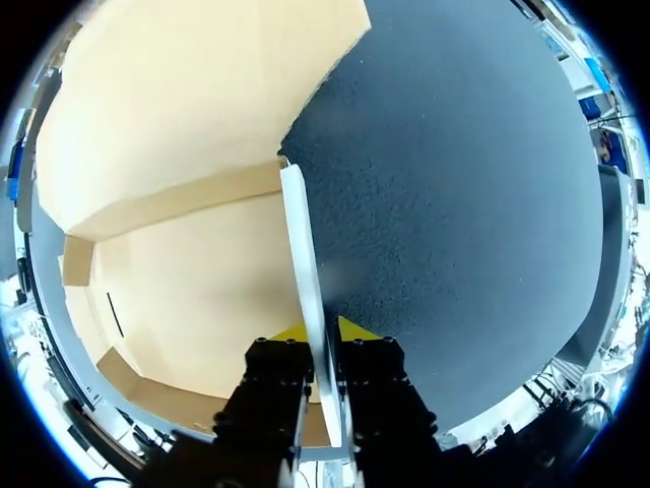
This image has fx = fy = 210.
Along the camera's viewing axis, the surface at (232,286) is 10.7 cm out.
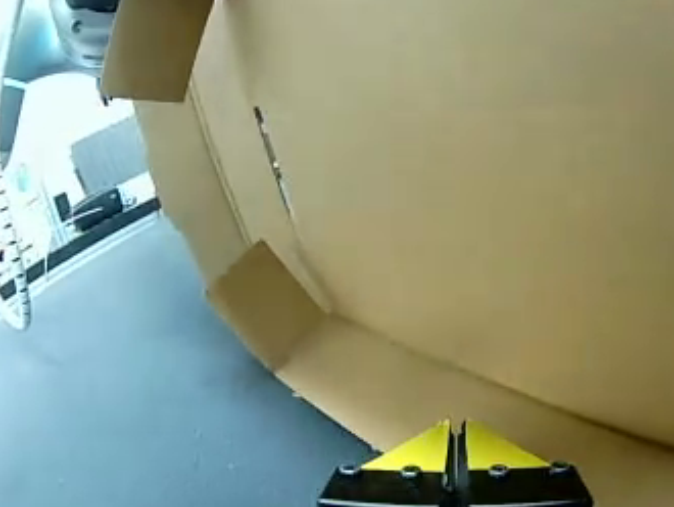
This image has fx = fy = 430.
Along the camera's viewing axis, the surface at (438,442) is 9.7 cm out.
